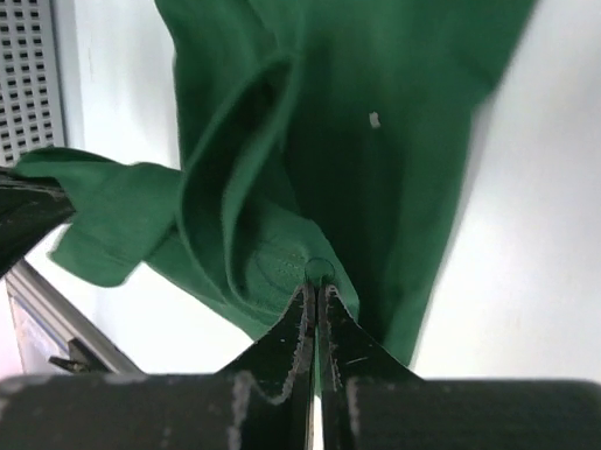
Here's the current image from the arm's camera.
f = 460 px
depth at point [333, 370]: 78mm
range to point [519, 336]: 216mm
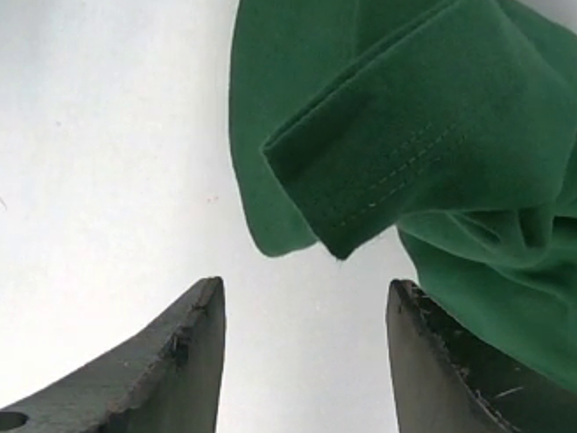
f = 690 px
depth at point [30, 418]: 75mm
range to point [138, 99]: 334mm
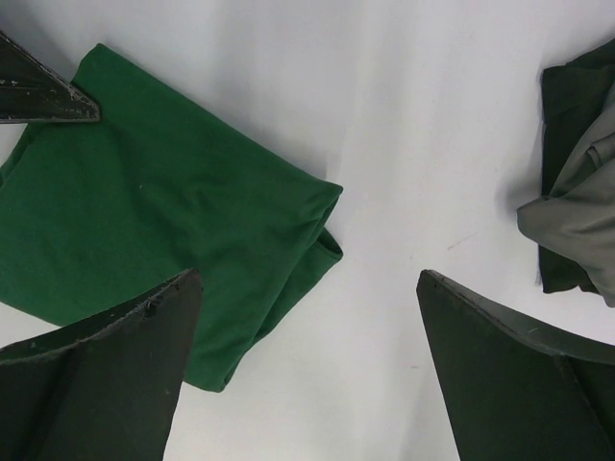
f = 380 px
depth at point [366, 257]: 355mm
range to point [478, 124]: 335mm
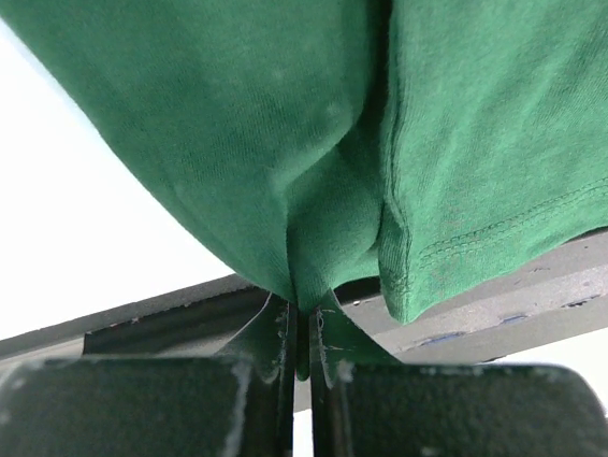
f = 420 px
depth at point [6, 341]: 190mm
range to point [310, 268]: 121mm
